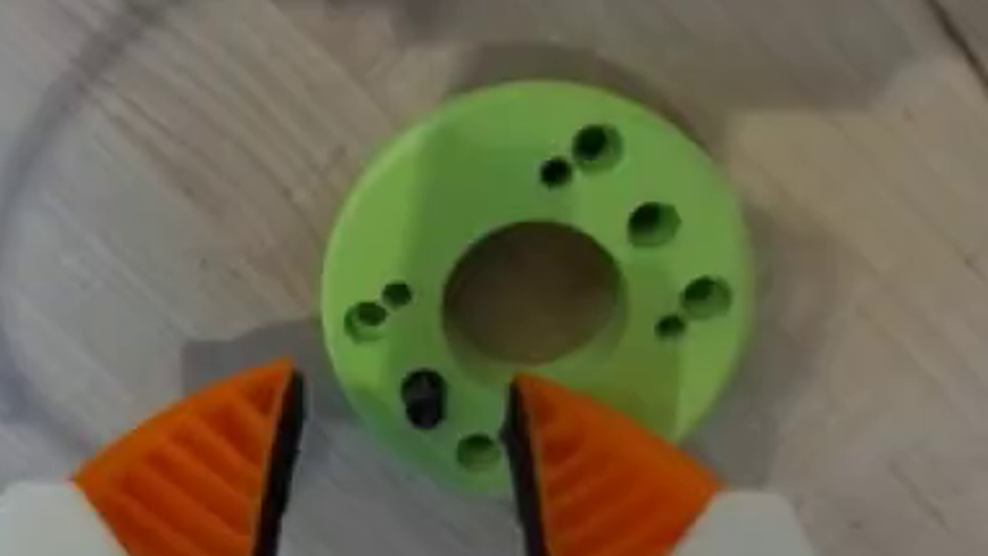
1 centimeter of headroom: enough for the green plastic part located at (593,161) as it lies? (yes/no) no
